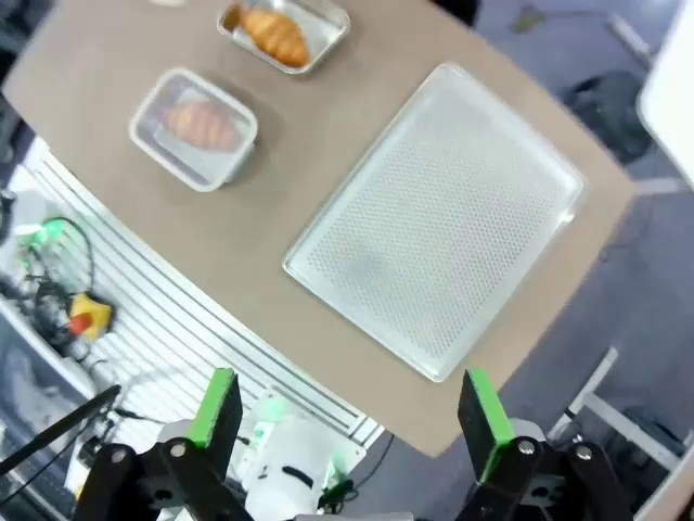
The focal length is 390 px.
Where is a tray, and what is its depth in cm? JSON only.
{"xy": [437, 225], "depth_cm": 57.2}
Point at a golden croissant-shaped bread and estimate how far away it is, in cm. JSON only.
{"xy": [201, 124], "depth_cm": 52.2}
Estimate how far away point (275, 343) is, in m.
0.59
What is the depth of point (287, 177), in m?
0.57
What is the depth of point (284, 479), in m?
0.54
